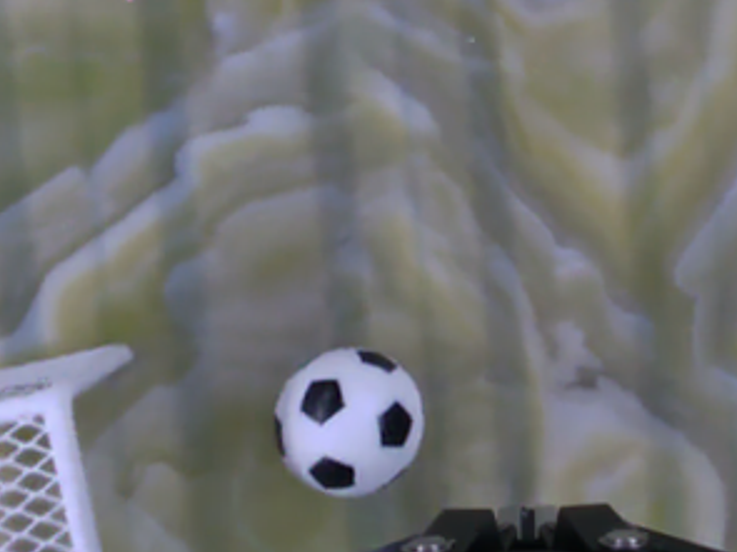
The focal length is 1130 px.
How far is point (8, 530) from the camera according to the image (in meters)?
0.299

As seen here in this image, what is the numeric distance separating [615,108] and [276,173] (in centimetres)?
9.0

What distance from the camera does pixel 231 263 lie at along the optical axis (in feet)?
0.973

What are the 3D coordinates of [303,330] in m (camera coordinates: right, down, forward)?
(-0.016, 0.014, 0.297)

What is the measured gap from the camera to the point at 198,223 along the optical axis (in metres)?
0.296

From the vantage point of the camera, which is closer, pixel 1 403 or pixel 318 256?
pixel 1 403

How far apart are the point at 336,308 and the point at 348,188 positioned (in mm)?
31

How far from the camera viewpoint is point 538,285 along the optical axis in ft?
0.964

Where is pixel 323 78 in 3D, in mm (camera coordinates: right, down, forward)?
(-11, -51, 293)

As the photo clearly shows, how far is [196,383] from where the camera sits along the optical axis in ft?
0.979

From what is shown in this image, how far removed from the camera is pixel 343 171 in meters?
0.294

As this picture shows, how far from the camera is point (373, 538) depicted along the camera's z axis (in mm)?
299

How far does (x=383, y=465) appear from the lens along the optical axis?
26.7 cm

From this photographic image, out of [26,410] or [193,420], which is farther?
[193,420]

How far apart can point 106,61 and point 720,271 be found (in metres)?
0.167

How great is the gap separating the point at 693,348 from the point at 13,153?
0.181 meters

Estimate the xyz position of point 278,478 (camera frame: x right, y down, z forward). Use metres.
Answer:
(-0.023, 0.052, 0.299)

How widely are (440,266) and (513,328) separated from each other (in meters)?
0.025

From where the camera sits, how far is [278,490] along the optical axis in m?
0.299

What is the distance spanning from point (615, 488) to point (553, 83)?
4.28 inches

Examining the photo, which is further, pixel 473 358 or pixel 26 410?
pixel 473 358
